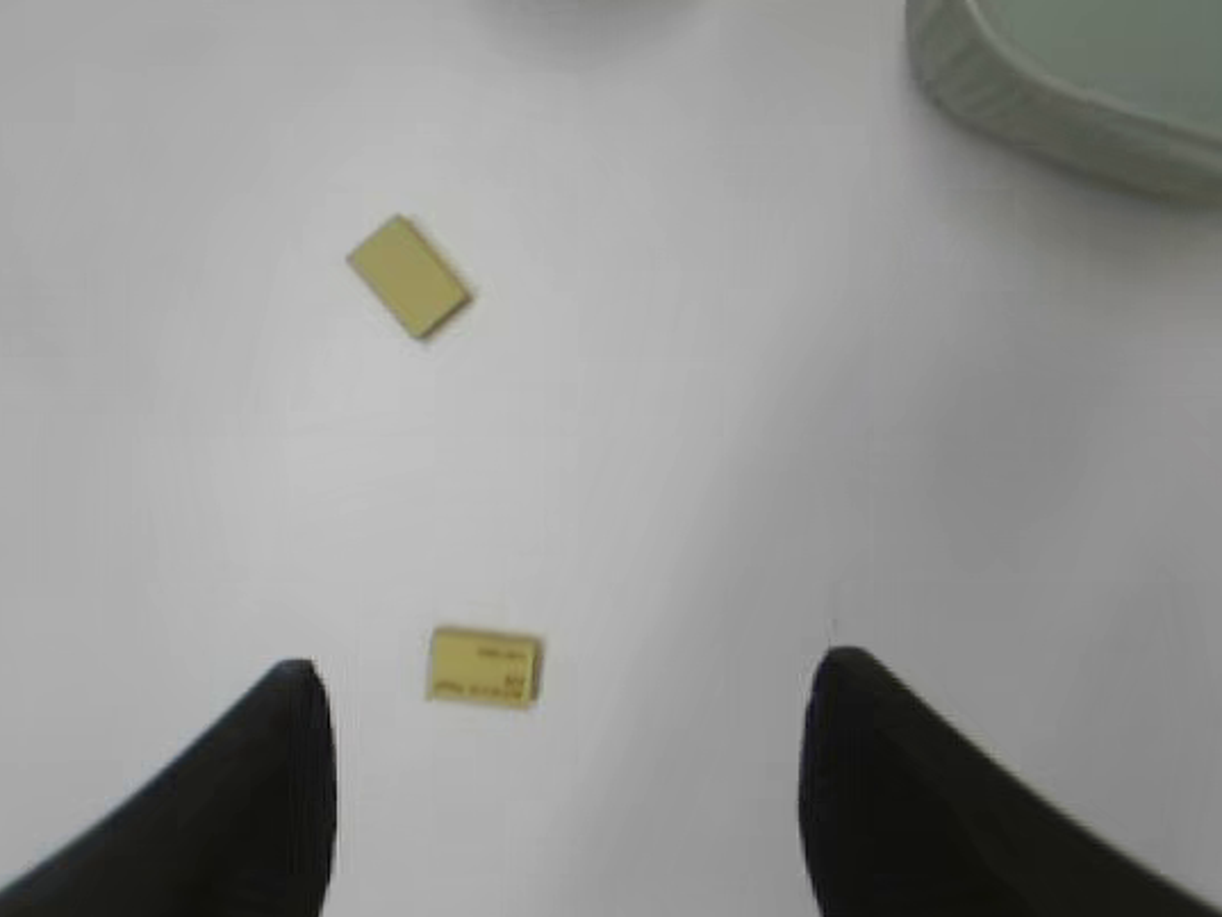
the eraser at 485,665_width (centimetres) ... 2
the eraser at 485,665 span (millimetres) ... 33
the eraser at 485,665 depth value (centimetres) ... 34
